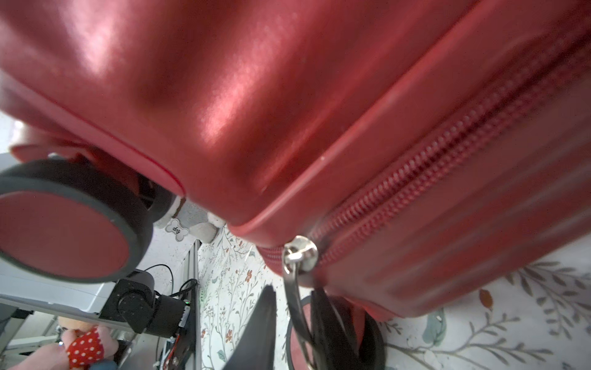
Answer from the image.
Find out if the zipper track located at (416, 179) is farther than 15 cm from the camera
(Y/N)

N.

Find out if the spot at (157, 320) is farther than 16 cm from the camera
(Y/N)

Y.

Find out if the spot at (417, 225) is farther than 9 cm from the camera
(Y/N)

N.

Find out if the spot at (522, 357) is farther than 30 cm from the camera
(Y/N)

N.

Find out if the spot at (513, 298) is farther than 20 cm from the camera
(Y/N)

N.

